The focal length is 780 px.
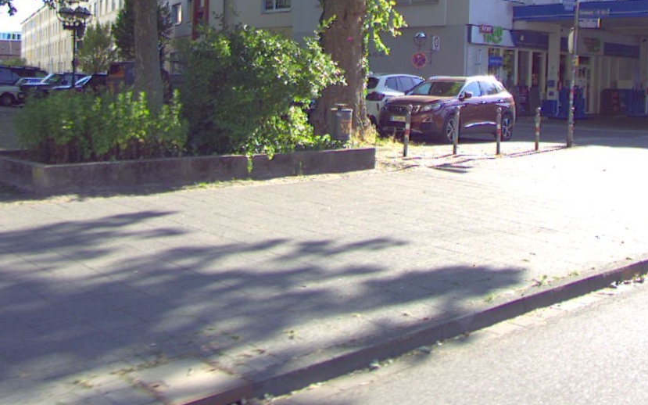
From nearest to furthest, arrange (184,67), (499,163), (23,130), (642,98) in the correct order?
(23,130) < (184,67) < (499,163) < (642,98)

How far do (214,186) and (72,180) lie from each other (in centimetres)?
173

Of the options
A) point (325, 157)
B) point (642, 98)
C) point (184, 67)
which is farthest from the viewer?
point (642, 98)

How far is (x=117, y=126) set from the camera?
30.4 ft

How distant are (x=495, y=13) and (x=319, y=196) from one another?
87.8 ft

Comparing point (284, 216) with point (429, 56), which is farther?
point (429, 56)

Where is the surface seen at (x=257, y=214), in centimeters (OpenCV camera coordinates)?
(-68, 11, 792)

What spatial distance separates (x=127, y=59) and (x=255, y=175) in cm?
1394

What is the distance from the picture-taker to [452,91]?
19.2m

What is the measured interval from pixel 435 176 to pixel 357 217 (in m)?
3.77

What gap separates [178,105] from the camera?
439 inches

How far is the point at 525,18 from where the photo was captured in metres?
34.6

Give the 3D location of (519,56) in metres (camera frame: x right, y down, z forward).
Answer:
(8.80, -6.37, 35.66)

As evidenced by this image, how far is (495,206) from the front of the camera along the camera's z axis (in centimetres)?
931

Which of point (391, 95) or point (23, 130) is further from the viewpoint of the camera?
point (391, 95)

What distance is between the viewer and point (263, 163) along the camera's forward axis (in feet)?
35.2

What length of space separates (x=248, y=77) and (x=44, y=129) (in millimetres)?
2984

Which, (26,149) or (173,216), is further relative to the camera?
(26,149)

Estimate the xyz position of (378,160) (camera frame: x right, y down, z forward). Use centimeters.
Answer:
(88, -67, 1287)

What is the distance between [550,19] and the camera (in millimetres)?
35651

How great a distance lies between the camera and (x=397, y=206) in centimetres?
889

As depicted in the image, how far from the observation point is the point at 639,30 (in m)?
43.1

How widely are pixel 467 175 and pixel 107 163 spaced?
5.44 m
